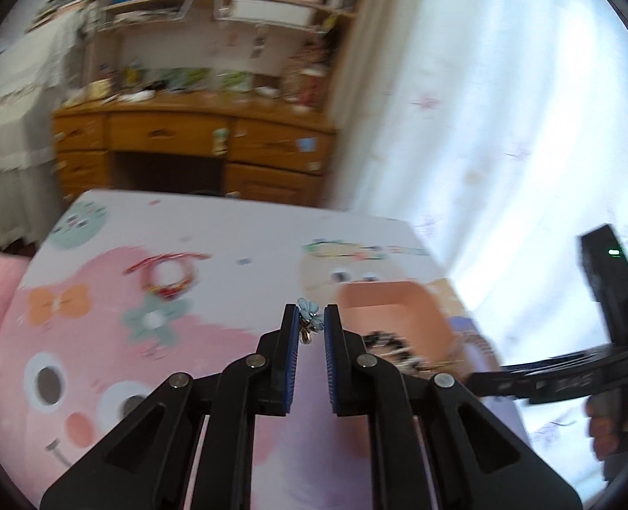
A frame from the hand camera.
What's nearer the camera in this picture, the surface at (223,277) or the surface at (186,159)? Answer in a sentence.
In this photo, of the surface at (223,277) and the surface at (186,159), the one closer to the camera is the surface at (223,277).
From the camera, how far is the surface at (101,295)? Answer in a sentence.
Along the camera's viewing axis, the surface at (101,295) is 20.6cm out.
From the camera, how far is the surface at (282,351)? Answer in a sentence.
Along the camera's viewing axis, the surface at (282,351) is 8.3cm out.
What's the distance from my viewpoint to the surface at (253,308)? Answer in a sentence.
From where the picture was taken, the surface at (253,308) is about 26.4cm away.
